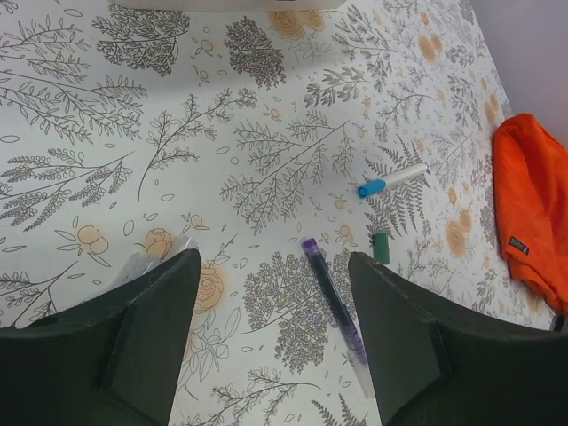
The point at (370, 177) appears at a camera distance of 346 mm.
Between the point at (349, 20) and the point at (374, 38), the distance is 43 mm.
The straight-line distance between the point at (170, 98) and the point at (370, 177) is 203 mm.
Measured from the camera, the point at (170, 98) is 234 mm away.
The vector from the point at (193, 265) to the point at (27, 289) has a length of 92 mm.
The point at (374, 38) is at a depth of 403 mm.
In camera coordinates, the point at (193, 265) has a depth of 144 mm.
From the look of it, the point at (43, 132) is 185 mm from the camera.
